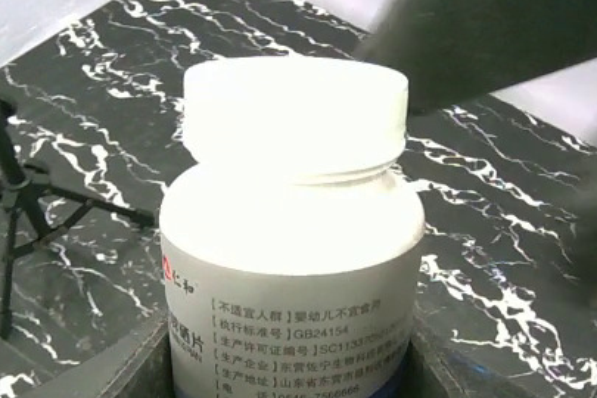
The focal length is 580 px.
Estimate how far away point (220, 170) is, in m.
0.094
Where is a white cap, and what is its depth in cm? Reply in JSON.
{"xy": [295, 114], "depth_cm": 8.5}
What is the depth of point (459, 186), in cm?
60.3
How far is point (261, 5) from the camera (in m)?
0.755
